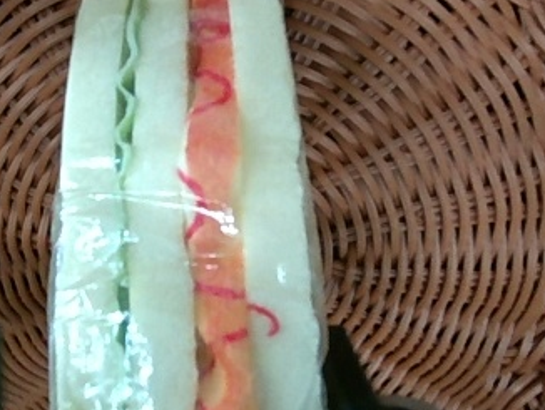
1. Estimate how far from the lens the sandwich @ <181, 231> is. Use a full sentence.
The sandwich @ <181, 231> has a depth from the camera of 12.5 centimetres.
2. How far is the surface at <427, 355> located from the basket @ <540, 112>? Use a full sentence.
The surface at <427, 355> and the basket @ <540, 112> sit about 8.7 centimetres from each other.
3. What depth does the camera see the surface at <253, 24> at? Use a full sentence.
Relative to the camera, the surface at <253, 24> sits at a depth of 14.2 centimetres.
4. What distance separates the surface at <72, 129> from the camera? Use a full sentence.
Measured from the camera, the surface at <72, 129> is 13.6 centimetres away.
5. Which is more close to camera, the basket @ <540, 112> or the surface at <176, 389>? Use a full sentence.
The nearer to the camera, of the basket @ <540, 112> and the surface at <176, 389>, is the surface at <176, 389>.
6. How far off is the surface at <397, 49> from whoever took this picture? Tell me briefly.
The depth of the surface at <397, 49> is 17.9 centimetres.
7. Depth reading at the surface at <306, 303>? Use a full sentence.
The range from the camera to the surface at <306, 303> is 12.5 centimetres.
